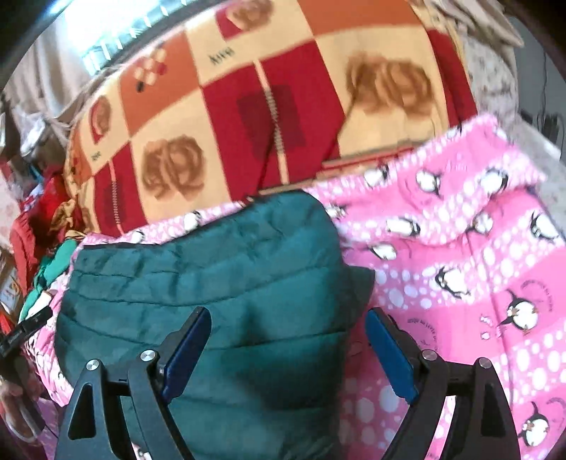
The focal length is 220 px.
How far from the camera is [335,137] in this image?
35.5 centimetres

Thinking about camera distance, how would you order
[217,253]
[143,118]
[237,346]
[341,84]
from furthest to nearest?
[143,118], [341,84], [217,253], [237,346]

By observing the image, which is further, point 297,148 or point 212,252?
point 297,148

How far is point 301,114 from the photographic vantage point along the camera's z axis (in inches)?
13.83

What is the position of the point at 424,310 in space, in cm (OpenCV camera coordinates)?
(15.2, 6.5, 19.7)

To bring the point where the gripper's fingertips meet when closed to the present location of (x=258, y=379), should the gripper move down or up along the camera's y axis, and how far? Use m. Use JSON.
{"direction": "down", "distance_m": 0.044}

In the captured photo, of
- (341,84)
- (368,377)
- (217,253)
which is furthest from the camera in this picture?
(341,84)

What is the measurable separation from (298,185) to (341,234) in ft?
0.489

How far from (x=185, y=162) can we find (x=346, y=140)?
0.340 metres

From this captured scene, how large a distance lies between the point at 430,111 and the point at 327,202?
289mm

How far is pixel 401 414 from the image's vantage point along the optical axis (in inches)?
5.16

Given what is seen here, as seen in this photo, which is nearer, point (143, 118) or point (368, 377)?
point (368, 377)

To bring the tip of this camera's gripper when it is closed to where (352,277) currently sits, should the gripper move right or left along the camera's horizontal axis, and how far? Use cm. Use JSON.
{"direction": "right", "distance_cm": 5.1}

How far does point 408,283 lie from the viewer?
0.232 metres

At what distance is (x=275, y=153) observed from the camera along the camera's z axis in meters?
0.384

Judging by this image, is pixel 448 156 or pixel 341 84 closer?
pixel 448 156

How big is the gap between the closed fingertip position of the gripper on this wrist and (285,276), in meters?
0.036

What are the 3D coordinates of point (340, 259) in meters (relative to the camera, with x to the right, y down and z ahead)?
(0.043, 0.007, 0.165)

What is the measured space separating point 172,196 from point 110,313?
0.350 m

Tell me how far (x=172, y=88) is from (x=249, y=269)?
488 mm

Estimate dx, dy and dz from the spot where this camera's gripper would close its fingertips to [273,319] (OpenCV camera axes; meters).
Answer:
(-0.009, 0.010, 0.013)

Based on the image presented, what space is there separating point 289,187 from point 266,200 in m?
0.201

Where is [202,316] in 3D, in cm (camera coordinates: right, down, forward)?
(-4.2, 3.3, 10.2)

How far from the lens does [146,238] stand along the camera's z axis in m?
0.454

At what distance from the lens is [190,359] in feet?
0.264

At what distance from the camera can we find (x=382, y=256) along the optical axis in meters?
0.268

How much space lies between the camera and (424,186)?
11.23 inches
